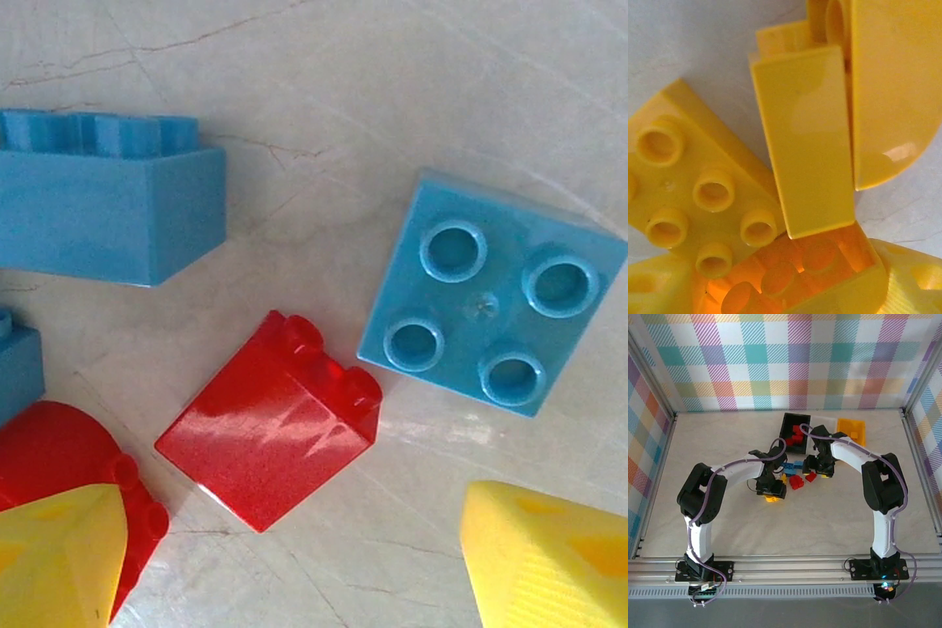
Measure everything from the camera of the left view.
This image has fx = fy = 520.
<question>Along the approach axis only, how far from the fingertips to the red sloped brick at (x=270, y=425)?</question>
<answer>Around 15 millimetres.</answer>
